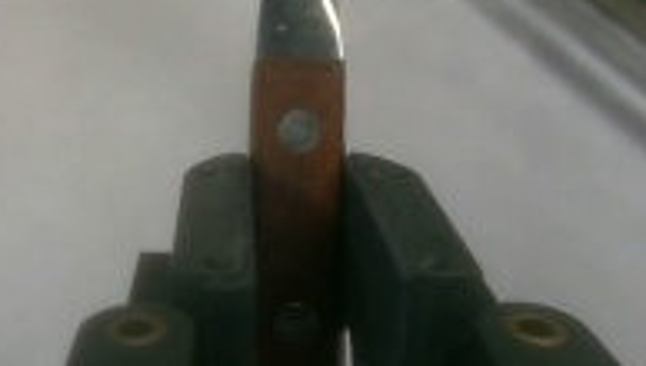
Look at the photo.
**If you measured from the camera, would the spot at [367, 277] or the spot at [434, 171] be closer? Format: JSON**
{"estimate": "spot at [367, 277]"}

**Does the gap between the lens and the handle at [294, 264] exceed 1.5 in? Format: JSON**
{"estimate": true}

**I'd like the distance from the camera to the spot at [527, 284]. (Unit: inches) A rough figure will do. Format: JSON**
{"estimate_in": 8}

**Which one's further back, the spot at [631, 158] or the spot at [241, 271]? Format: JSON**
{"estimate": "spot at [631, 158]"}

